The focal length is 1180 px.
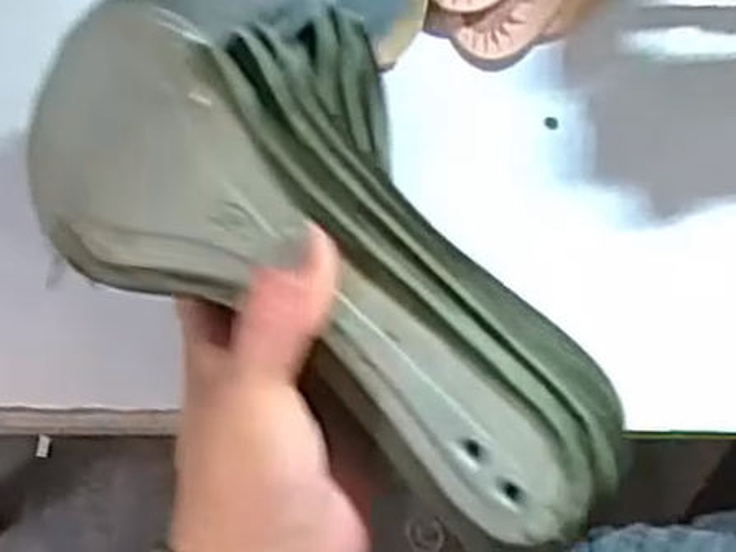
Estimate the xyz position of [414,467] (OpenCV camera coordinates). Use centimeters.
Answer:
(1.4, 6.0, 36.7)

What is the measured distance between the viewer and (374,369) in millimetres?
359

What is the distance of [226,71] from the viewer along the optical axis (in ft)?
1.152

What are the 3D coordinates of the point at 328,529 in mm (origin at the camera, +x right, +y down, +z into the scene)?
(-13, 81, 375)

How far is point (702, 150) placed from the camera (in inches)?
20.58

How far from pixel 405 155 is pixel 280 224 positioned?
0.635 ft

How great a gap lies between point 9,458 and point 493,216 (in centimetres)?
105.6

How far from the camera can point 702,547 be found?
49.3 cm

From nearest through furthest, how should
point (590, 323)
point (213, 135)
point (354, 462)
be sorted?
point (213, 135)
point (354, 462)
point (590, 323)

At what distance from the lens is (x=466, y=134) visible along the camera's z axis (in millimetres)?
531

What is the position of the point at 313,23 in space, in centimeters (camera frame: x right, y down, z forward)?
(-1.8, -8.1, 39.1)

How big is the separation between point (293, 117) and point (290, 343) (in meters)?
0.066

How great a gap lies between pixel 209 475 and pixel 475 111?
0.772ft

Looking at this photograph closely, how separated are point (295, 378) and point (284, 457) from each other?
0.082ft

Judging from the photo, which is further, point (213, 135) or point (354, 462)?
point (354, 462)

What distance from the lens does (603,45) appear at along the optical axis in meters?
0.526

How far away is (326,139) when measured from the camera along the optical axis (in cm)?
35.5

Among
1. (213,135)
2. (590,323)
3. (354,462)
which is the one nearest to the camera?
(213,135)

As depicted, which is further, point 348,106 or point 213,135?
point 348,106

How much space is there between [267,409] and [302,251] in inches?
1.95

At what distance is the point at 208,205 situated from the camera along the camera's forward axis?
1.150ft

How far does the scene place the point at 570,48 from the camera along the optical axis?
52.7 centimetres
